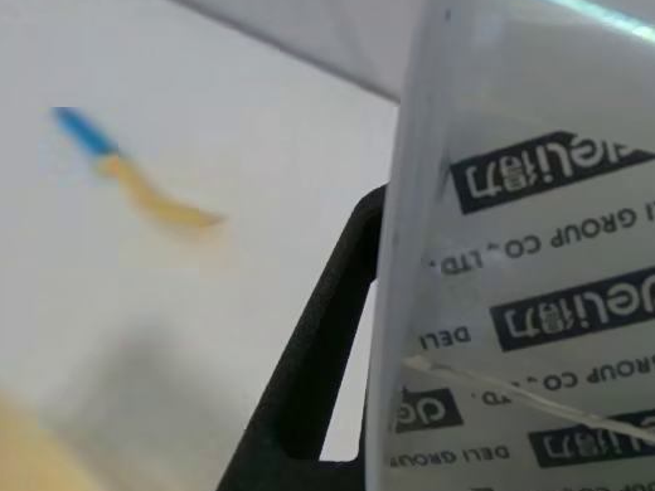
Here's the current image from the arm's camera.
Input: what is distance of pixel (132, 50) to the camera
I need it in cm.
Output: 59.3 cm
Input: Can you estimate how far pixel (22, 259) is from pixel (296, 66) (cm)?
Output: 20.6 cm
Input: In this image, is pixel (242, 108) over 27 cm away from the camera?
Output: yes
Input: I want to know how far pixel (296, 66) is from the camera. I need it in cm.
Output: 53.2 cm
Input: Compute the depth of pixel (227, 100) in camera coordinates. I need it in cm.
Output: 53.8 cm
